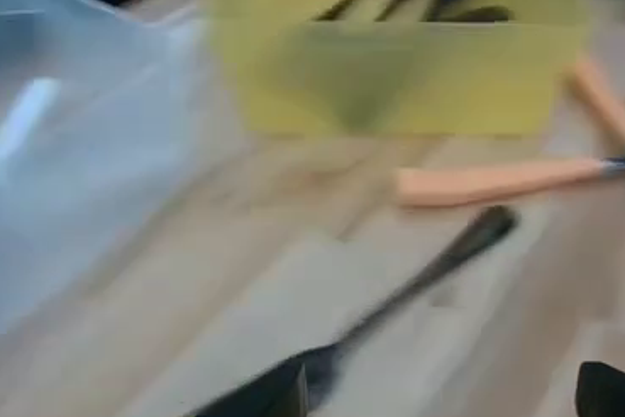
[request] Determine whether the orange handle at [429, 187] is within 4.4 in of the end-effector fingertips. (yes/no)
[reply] no
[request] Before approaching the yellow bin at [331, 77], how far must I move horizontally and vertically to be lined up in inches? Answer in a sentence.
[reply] To line the gripper up with the yellow bin, it should move 1.6 in left and 2.5 in up.
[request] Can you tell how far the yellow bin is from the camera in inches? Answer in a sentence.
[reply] The distance from the camera to the yellow bin is 10.5 in.
